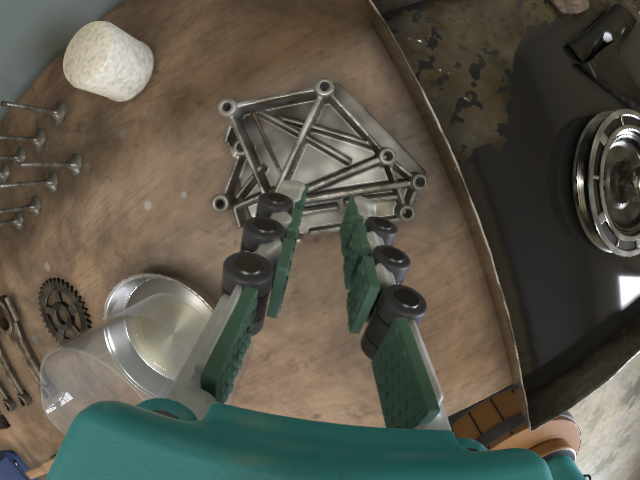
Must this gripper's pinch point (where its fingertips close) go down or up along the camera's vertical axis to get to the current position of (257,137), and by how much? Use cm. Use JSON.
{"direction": "up", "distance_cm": 8.7}

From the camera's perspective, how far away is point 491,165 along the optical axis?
276mm

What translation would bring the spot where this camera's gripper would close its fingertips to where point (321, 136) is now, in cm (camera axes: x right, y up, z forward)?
(0.0, 8.6, 13.6)

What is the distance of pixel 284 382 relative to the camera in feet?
1.106

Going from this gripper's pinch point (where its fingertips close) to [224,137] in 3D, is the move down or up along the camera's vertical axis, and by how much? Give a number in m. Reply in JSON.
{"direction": "up", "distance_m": 0.083}

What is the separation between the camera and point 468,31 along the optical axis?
9.92 inches

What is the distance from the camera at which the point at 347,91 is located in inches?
10.90

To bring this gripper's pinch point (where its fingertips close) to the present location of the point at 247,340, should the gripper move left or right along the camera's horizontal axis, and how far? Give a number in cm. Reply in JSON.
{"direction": "left", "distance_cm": 2.2}

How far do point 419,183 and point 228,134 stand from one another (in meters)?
0.173

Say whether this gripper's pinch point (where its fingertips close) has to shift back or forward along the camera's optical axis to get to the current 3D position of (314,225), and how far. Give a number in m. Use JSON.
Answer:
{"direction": "forward", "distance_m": 0.150}

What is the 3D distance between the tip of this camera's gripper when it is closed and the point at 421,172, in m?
0.174

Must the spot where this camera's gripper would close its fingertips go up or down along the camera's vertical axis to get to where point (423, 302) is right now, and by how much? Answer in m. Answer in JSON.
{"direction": "down", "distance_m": 0.025}

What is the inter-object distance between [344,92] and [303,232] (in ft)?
0.438

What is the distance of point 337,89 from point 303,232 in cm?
13.5

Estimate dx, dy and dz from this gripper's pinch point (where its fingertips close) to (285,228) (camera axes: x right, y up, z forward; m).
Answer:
(-0.014, -0.002, -0.028)

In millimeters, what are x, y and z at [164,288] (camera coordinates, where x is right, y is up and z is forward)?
(-159, -49, 309)

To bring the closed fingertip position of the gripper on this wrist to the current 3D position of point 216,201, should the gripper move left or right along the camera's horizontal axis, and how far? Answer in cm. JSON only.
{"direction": "left", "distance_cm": 9.1}

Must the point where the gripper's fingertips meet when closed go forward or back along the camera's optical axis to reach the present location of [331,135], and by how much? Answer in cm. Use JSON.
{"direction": "forward", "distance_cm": 13.3}

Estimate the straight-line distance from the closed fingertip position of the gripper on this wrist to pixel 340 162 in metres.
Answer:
0.154

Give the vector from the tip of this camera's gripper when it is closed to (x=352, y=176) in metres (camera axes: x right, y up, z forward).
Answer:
(0.027, 0.051, 0.141)
